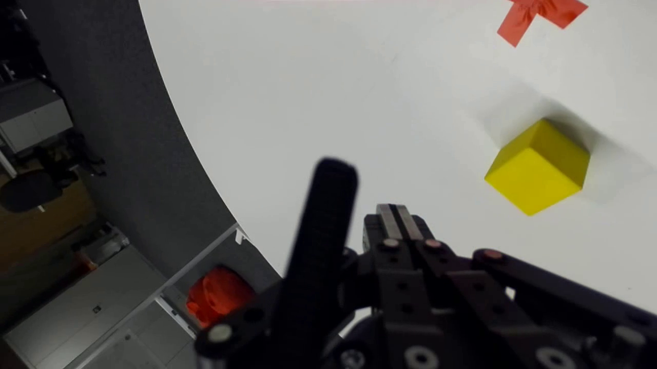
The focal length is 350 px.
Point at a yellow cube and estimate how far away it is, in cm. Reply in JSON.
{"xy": [536, 169], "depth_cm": 26.7}
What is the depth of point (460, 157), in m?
0.36
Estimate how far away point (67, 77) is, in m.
3.05
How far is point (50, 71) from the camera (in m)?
3.23
